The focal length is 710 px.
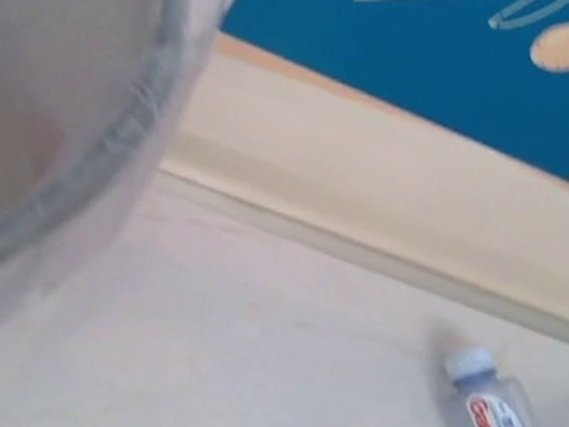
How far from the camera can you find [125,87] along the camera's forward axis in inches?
6.95

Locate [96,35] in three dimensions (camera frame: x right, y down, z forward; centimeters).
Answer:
(-6.4, -6.1, 23.7)

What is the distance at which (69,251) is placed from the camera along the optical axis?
0.16 m

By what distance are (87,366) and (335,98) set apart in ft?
0.78

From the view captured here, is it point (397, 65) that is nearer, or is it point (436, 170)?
point (397, 65)

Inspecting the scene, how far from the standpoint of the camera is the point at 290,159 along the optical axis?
0.54m

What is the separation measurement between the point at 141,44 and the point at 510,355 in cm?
50.2

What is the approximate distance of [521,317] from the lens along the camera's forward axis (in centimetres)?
64.4

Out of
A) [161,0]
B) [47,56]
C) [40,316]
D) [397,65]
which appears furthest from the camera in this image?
[397,65]

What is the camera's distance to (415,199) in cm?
56.6

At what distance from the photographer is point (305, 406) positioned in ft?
1.58

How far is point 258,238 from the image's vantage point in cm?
54.1

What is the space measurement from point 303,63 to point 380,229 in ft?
0.60

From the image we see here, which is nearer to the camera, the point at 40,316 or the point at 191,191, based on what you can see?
the point at 40,316

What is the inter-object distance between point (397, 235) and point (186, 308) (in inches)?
8.11

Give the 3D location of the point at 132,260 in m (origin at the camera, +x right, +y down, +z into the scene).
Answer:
(-0.104, 0.032, 0.476)

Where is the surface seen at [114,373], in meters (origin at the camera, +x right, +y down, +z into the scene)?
(-0.105, 0.099, 0.425)

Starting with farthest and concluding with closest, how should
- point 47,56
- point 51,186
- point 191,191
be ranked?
point 191,191 > point 47,56 > point 51,186

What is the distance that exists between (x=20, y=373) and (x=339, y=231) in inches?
11.37

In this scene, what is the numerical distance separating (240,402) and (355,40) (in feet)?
0.79

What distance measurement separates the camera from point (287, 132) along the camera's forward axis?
514mm

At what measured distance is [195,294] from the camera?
48.7 centimetres

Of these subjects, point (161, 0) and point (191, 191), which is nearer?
point (161, 0)
